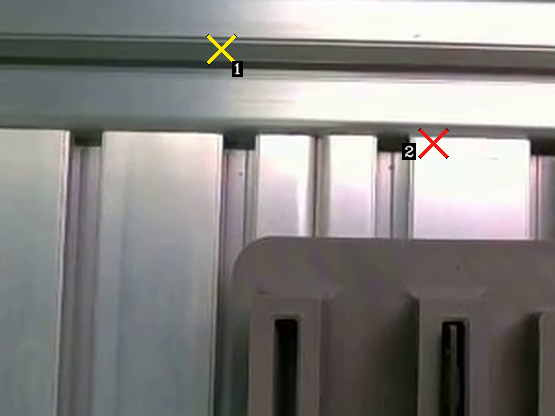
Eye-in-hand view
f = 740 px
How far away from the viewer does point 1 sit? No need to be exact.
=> 8 inches
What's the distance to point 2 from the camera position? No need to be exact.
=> 7 inches
